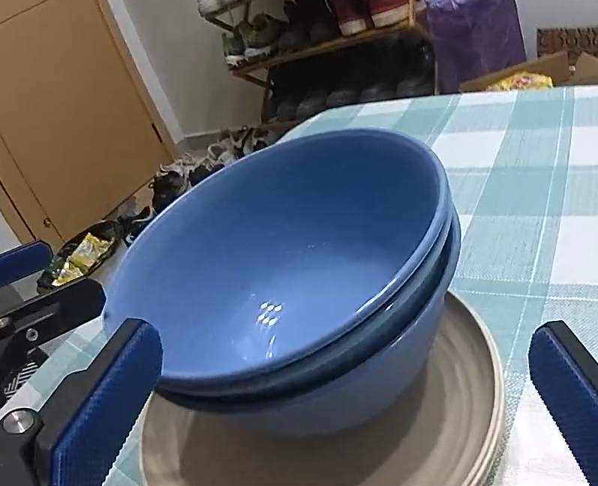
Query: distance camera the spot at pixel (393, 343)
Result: Along the camera's viewing axis, the spot at pixel (393, 343) is 0.150 metres out.
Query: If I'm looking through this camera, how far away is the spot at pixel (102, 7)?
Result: The camera depth at the spot at pixel (102, 7) is 1.856 metres.
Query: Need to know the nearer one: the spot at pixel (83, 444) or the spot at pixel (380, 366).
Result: Of the spot at pixel (83, 444) and the spot at pixel (380, 366), the camera is closer to the spot at pixel (83, 444).
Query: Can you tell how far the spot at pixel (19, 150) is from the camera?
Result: The estimated depth of the spot at pixel (19, 150) from the camera is 1.689 metres.
